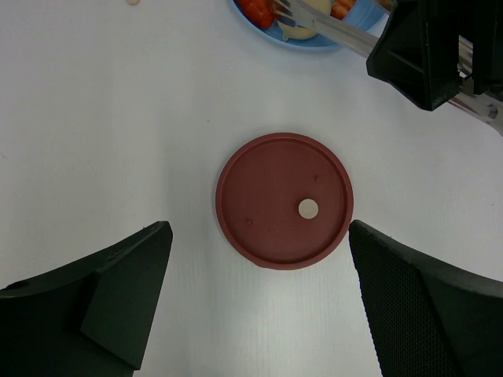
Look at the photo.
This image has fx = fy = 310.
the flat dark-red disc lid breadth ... 0.145m
